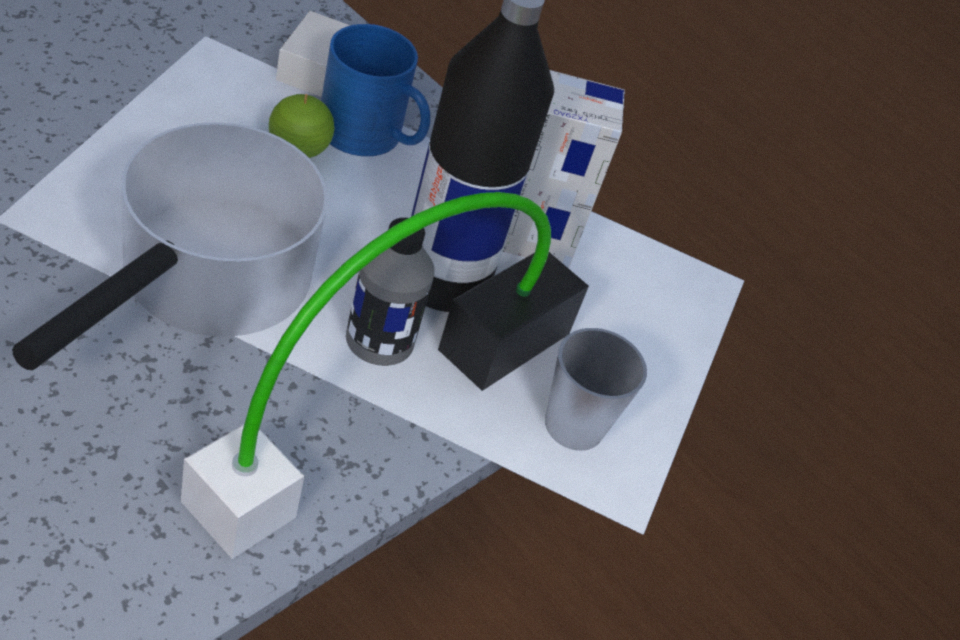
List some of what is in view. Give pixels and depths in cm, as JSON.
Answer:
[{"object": "box", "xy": [307, 53], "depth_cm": 129.5}, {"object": "pot", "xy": [212, 215], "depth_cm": 116.2}]

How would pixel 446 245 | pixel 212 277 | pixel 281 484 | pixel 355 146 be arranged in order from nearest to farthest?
pixel 281 484 → pixel 212 277 → pixel 446 245 → pixel 355 146

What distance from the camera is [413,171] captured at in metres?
1.27

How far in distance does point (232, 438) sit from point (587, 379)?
31.9 centimetres

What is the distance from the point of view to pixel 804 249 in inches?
102.75

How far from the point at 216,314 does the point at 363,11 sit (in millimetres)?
1909

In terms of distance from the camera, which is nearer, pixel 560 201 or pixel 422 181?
pixel 422 181

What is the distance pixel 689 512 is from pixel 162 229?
1208 millimetres

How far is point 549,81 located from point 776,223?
1.74 meters

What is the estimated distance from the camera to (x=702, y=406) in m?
2.25

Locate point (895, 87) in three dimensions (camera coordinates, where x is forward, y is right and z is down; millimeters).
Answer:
(3110, 1024, -573)

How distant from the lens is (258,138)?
3.676ft

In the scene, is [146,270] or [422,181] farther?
[422,181]

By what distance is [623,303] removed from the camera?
1.21 meters

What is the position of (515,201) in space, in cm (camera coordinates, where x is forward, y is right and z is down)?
(97.3, 2.7, -9.1)

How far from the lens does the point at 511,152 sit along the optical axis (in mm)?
1017

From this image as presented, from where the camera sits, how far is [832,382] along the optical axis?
236.5cm

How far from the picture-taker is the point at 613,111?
3.668ft
